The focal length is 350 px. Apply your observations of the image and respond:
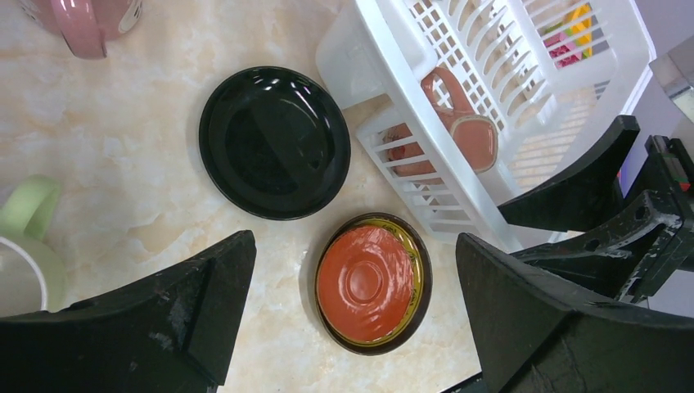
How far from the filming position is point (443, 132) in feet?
0.91

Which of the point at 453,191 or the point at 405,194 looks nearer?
the point at 453,191

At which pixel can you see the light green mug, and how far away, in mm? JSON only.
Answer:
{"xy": [24, 246], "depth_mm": 209}

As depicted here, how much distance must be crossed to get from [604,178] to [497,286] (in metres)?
0.21

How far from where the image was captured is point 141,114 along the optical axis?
0.30 m

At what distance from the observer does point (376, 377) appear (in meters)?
0.39

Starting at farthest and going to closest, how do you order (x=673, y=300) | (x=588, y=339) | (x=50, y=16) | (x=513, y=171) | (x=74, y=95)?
(x=673, y=300), (x=513, y=171), (x=74, y=95), (x=50, y=16), (x=588, y=339)

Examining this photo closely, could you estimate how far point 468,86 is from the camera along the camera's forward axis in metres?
0.48

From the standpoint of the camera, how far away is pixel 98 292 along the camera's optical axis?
0.28 meters

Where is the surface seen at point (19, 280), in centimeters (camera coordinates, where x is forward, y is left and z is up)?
(25.3, 24.1, -6.1)

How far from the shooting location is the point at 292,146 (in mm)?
354

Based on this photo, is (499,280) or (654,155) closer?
(499,280)

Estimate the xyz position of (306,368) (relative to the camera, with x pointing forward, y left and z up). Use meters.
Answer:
(0.354, 0.047, -0.173)

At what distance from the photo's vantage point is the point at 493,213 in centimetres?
29.6

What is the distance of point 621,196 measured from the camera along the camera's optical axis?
0.26 m

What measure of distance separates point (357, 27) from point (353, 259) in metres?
0.22

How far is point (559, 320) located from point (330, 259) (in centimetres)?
28.9

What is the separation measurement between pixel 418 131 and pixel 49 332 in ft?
0.84
